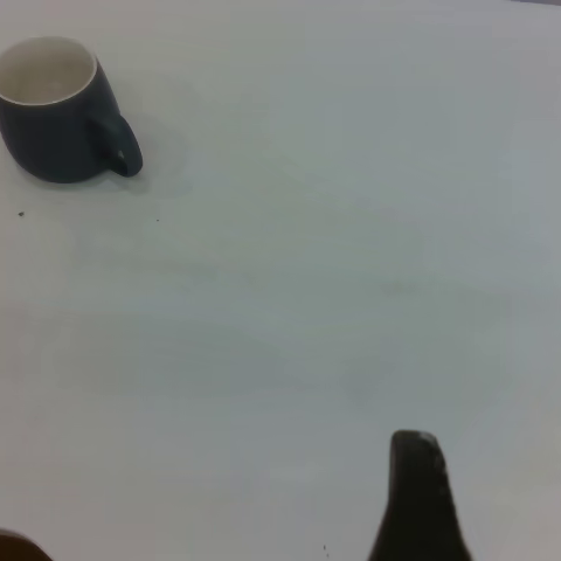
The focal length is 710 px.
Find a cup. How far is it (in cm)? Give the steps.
Position in the image: (64, 129)
Edge pixels: (5, 143), (111, 92)
Size in the image = sqrt((111 - 5)^2 + (143 - 92)^2) = 118 px
True size: about 9.4 cm
Depth = focal length * true size / size in the image = 710 * 9.4 / 118 = 56.6 cm
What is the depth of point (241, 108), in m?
0.652
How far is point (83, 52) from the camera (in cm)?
55.1
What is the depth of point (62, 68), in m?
0.558
